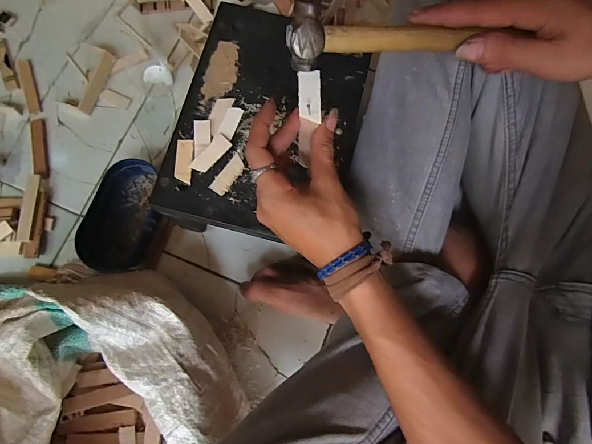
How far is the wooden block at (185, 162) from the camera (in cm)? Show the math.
Endpoints: (186, 139), (182, 182)
True size ≈ 4.9 cm
Apparent size = sqrt((186 - 182)^2 + (182 - 139)^2) = 43 px
Focal length ≈ 350 px
Distance from the camera = focal length * true size / apparent size = 350 * 4.9 / 43 = 39.9 cm
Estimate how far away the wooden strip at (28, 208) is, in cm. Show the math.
Endpoints: (34, 174), (21, 242)
True size ≈ 9.8 cm
Apparent size = sqrt((34 - 21)^2 + (242 - 174)^2) = 69 px
Distance from the camera = focal length * true size / apparent size = 350 * 9.8 / 69 = 49.7 cm
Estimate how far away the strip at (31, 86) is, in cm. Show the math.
Endpoints: (22, 59), (36, 114)
True size ≈ 9.0 cm
Apparent size = sqrt((36 - 22)^2 + (114 - 59)^2) = 57 px
Distance from the camera = focal length * true size / apparent size = 350 * 9.0 / 57 = 55.3 cm
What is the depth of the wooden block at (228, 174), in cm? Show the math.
Endpoints: (241, 159), (215, 192)
True size ≈ 4.8 cm
Apparent size = sqrt((241 - 215)^2 + (192 - 159)^2) = 42 px
Distance from the camera = focal length * true size / apparent size = 350 * 4.8 / 42 = 40.0 cm
